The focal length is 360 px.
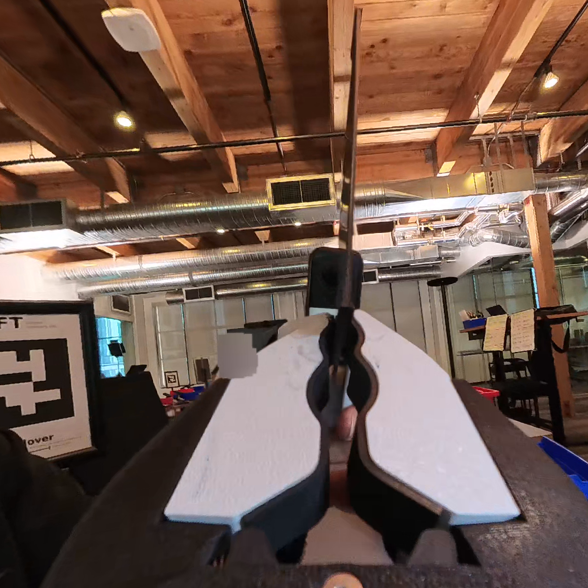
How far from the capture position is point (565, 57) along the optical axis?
320.9 centimetres

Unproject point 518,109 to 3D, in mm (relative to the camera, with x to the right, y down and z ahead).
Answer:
(2421, -1920, 3841)

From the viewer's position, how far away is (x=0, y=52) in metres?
3.179

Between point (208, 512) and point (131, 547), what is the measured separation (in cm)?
1.2

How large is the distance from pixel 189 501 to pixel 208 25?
137.92 inches

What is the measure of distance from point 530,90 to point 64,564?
15.413 feet

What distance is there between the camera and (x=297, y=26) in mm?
2970

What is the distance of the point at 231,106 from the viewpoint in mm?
3758

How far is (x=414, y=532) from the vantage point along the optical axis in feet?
0.193

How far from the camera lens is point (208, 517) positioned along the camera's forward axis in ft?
0.200

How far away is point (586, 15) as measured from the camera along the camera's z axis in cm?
283.8

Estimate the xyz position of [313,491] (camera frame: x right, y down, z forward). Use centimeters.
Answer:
(0.4, 3.9, 6.6)

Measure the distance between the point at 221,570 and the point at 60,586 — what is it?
2.5 centimetres

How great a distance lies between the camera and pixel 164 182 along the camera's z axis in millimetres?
4689

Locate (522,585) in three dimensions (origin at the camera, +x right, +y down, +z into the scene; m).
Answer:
(0.034, 0.043, 0.044)

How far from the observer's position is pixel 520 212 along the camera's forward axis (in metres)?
4.596
